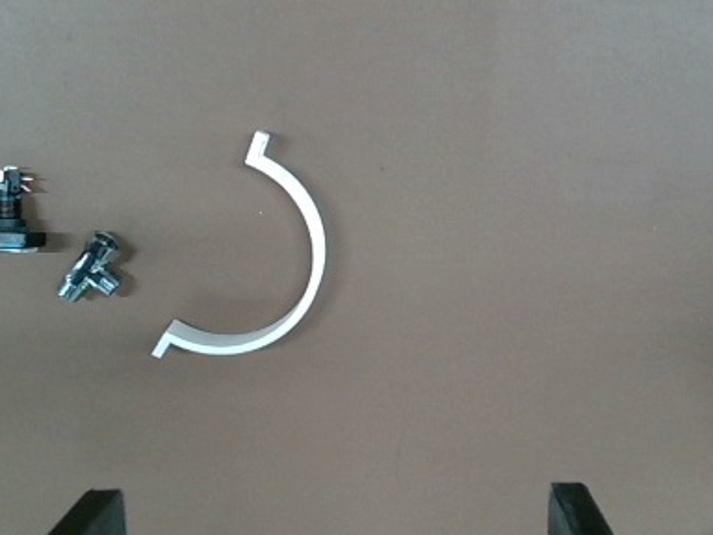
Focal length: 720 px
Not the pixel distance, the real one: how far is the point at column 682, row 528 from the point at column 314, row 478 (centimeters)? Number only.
31.5
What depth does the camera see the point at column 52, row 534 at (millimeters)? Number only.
135
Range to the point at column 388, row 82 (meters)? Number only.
0.537
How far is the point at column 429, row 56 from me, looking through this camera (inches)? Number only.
20.9
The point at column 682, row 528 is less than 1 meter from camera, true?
yes
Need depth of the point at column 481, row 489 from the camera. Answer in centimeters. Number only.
61.0
